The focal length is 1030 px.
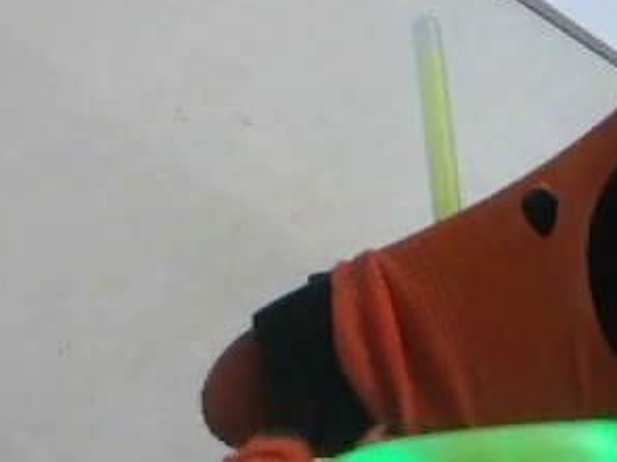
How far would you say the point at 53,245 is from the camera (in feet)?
1.328

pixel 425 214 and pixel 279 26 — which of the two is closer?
pixel 425 214

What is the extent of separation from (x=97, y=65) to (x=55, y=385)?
188 mm

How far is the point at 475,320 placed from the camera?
169 millimetres

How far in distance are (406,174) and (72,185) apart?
18.6 cm

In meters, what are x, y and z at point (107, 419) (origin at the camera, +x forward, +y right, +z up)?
(0.361, -0.070, -0.066)

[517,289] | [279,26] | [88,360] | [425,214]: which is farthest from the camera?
[279,26]

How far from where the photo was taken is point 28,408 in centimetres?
35.0

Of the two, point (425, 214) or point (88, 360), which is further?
point (425, 214)

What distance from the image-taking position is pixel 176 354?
0.393 meters

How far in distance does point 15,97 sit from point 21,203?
6.6cm

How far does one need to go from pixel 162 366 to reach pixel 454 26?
378 mm

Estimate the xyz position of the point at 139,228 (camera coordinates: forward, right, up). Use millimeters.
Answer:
(431, -71, 1)

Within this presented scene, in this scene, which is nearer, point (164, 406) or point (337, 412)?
point (337, 412)

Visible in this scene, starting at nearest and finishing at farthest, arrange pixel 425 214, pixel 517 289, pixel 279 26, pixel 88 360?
1. pixel 517 289
2. pixel 88 360
3. pixel 425 214
4. pixel 279 26

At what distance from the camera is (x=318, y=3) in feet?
2.052

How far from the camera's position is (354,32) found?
0.620m

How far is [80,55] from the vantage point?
1.623 ft

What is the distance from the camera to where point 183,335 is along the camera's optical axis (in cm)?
40.1

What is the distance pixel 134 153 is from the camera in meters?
0.463

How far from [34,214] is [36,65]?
0.095m

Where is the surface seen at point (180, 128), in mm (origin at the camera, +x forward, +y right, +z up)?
(488, -60, 49)
